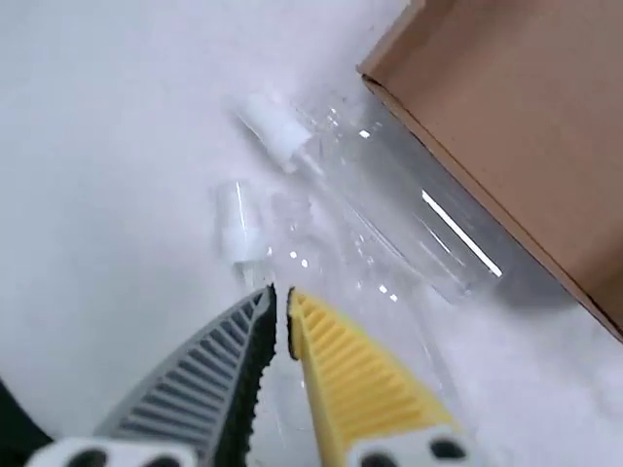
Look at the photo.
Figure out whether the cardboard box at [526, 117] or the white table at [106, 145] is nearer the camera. the cardboard box
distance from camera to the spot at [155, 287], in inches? 10.5 in
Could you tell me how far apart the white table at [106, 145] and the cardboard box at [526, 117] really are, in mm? 224 mm
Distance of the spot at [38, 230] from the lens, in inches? 10.8 in
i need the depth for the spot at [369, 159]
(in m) 0.227 m
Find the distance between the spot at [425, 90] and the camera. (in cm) 21.5 cm
